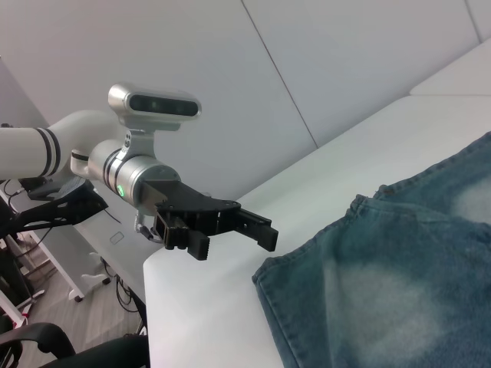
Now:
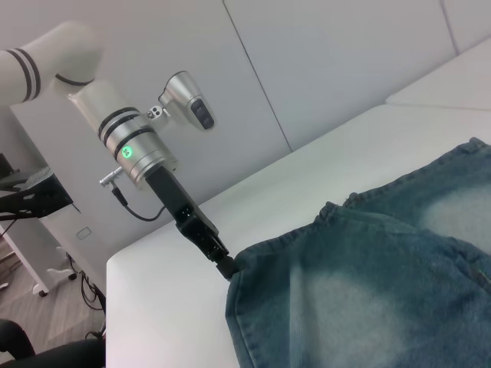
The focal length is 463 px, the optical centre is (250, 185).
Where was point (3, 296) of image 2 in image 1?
[40, 303]
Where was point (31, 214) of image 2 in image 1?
[65, 221]
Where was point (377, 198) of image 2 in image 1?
[407, 188]
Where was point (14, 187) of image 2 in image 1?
[48, 196]
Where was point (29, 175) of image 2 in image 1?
[61, 185]
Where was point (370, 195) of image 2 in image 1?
[399, 187]
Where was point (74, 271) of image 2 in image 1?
[108, 276]
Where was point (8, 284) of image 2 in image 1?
[44, 291]
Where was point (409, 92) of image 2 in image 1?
[433, 82]
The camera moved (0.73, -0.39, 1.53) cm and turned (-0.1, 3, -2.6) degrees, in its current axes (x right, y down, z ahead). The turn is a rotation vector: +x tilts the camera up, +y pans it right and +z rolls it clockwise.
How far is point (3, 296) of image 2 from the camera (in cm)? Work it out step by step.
In image 1: (40, 303)
Lens distortion: small
Without the rotation = (40, 303) rotated by (0.1, -3, 2.6) degrees = (5, 295)
Disparity in x = 5 − 3 = 2 px, too small to triangulate
Depth ≈ 345.4 cm
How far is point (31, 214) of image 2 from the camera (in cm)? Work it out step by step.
In image 1: (65, 221)
Lens distortion: small
Without the rotation = (65, 221) rotated by (0.1, -3, 2.6) degrees = (35, 212)
Disparity in x = 35 − 31 = 4 px, too small to triangulate
Depth ≈ 175.1 cm
